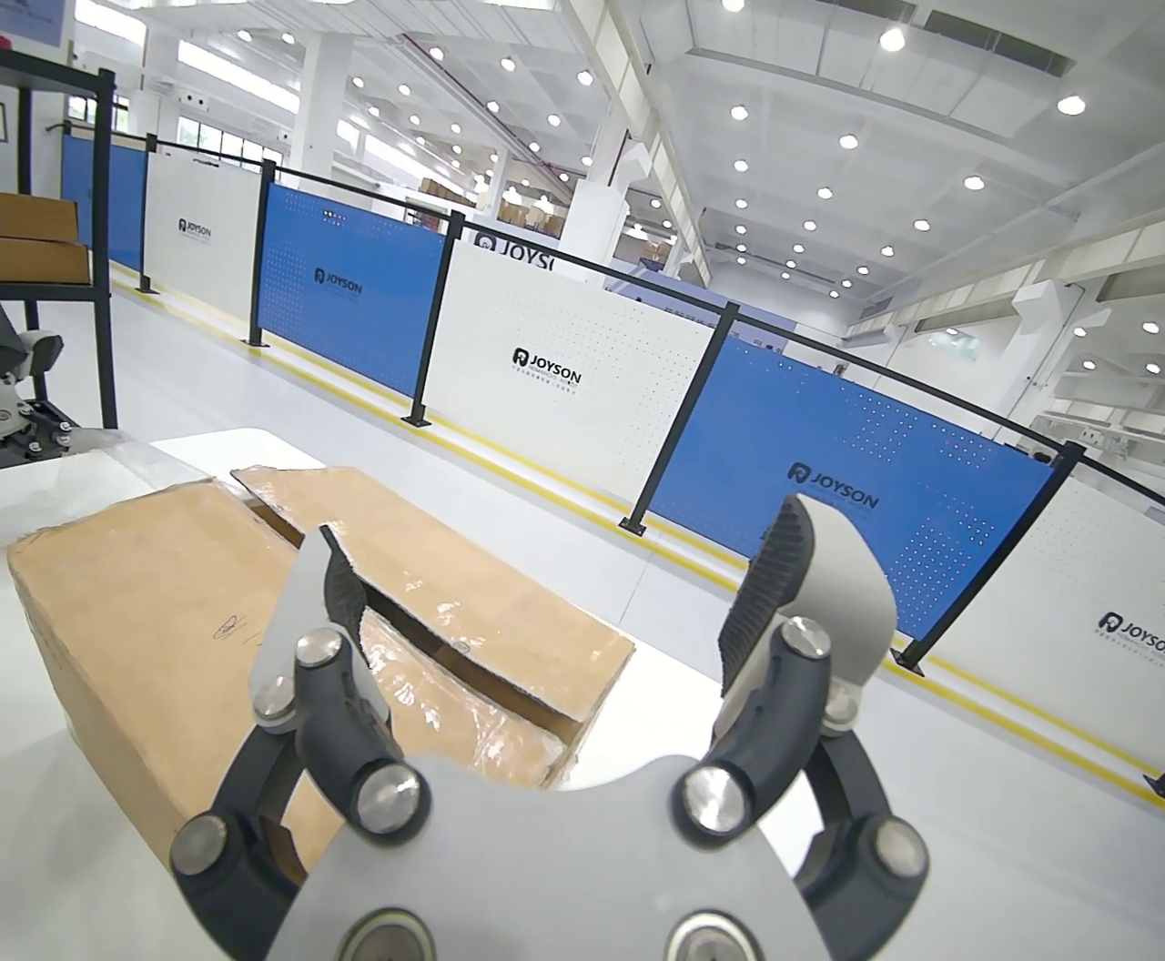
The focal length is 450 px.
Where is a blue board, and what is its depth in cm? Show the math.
Location: (932, 495)
Endpoints: (693, 413), (988, 555)
Size in pixels = √((988 - 693)² + (555 - 413)²) = 327 px
True size ≈ 138.8 cm
Distance = focal length × true size / size in pixels = 450 × 138.8 / 327 = 191.0 cm
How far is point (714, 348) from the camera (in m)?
2.002
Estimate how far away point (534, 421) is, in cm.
246.4
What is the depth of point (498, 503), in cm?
207.5
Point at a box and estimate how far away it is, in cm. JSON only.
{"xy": [147, 601], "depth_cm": 23.0}
